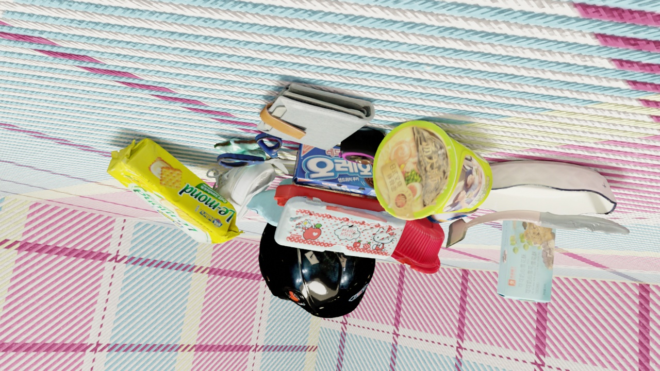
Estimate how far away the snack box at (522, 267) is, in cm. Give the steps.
Opposite edges: (526, 221), (526, 300)
Physical size ≈ 13.4 cm
Size in the image = 300 − 221 = 79 px
Focal length ≈ 470 px
Depth = focal length × physical size / size in the image = 470 × 13.4 / 79 = 79.7 cm
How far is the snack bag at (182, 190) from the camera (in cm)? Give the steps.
Opposite edges: (120, 149), (235, 237)
Physical size ≈ 25.3 cm
Size in the image = √((235 − 120)² + (237 − 149)²) = 145 px
Depth = focal length × physical size / size in the image = 470 × 25.3 / 145 = 82.0 cm
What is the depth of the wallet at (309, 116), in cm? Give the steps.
Opposite edges: (267, 104), (362, 127)
Physical size ≈ 11.0 cm
Size in the image = √((362 − 267)² + (127 − 104)²) = 98 px
Depth = focal length × physical size / size in the image = 470 × 11.0 / 98 = 52.8 cm
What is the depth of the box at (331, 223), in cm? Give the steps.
Opposite edges: (278, 218), (399, 238)
Physical size ≈ 18.6 cm
Size in the image = √((399 − 278)² + (238 − 218)²) = 123 px
Depth = focal length × physical size / size in the image = 470 × 18.6 / 123 = 71.1 cm
